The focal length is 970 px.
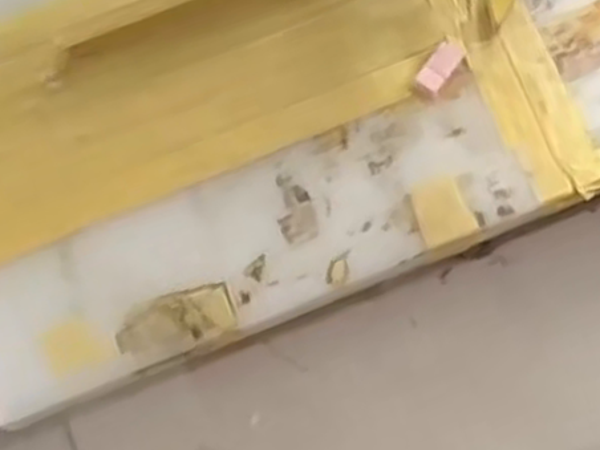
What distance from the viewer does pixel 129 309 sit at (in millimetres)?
355

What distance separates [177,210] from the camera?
364 millimetres

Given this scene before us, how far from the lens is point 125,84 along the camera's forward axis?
0.375 metres

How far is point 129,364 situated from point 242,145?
0.088 m

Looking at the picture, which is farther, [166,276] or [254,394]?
[254,394]

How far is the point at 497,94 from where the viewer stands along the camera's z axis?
36.2cm

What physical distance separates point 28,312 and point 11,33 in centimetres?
10.8

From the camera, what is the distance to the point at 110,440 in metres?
0.403

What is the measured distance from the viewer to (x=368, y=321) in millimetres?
409

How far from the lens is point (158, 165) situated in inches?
14.48

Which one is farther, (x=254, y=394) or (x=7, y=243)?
(x=254, y=394)

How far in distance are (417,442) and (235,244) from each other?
0.374ft

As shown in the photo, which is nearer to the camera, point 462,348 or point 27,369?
point 27,369

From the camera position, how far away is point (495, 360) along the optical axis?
39.7 cm

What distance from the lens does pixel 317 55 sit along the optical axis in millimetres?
372

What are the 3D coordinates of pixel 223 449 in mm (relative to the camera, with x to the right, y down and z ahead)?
(-29, 87, 400)

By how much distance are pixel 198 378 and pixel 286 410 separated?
0.038 m

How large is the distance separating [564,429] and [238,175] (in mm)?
164

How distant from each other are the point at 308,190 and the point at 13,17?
0.136m

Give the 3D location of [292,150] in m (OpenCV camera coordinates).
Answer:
(-0.002, -0.028, 0.366)

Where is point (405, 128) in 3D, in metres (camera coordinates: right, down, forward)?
(0.040, -0.037, 0.362)
